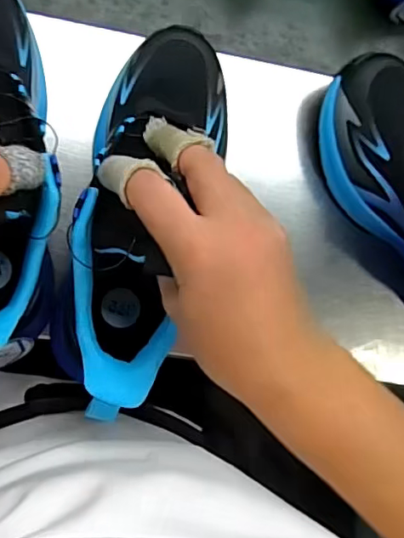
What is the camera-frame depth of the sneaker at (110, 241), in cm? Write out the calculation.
Opposite edges: (193, 29), (87, 414)
Physical size across the view ≈ 25.4 cm
Apparent size = sqrt((193 - 87)^2 + (414 - 29)^2) = 399 px
Focal length ≈ 530 px
Distance = focal length * physical size / apparent size = 530 * 25.4 / 399 = 33.7 cm
